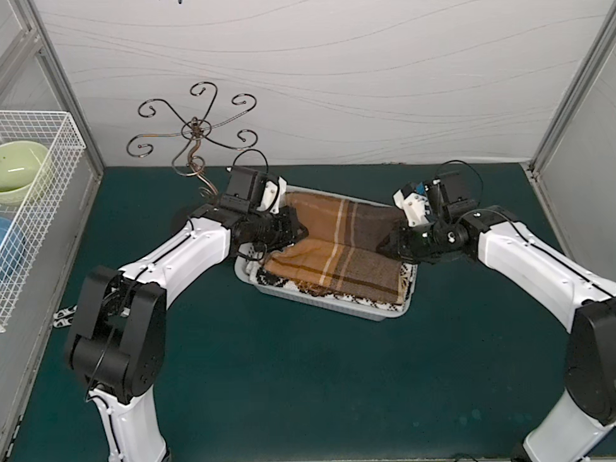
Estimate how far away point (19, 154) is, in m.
0.73
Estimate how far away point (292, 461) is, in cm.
78.9
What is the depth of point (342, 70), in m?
1.05
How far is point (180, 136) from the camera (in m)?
0.84
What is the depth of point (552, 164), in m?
1.23
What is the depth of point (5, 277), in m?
0.60
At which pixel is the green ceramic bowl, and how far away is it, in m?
(2, 172), 0.749 m
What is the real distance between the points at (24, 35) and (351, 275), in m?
0.80
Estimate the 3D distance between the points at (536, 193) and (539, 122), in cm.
18.2
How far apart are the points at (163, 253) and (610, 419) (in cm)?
53.4
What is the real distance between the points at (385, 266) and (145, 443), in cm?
47.6
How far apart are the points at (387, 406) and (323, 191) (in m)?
0.46
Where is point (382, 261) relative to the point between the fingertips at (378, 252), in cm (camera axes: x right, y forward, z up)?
0.1, -4.4, -1.2
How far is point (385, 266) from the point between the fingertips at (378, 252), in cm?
6.0
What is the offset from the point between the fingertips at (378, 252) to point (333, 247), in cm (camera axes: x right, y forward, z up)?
-8.9, -2.5, 1.2
